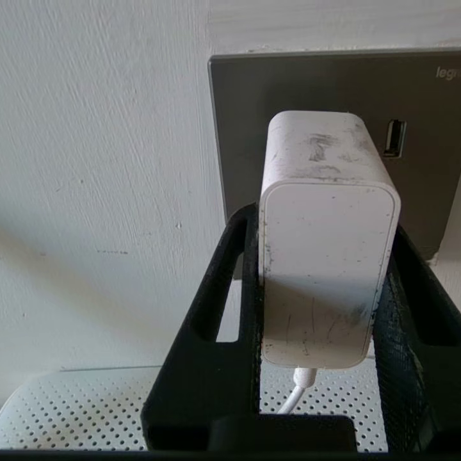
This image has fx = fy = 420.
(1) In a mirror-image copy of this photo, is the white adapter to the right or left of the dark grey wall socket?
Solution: right
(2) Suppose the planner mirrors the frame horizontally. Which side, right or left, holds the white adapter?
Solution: left
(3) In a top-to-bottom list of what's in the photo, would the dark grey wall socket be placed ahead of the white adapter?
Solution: yes
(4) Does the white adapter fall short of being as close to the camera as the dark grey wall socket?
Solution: no
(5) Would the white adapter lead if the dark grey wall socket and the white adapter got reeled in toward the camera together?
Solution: yes
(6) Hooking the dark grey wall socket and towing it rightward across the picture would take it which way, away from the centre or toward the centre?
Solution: away from the centre
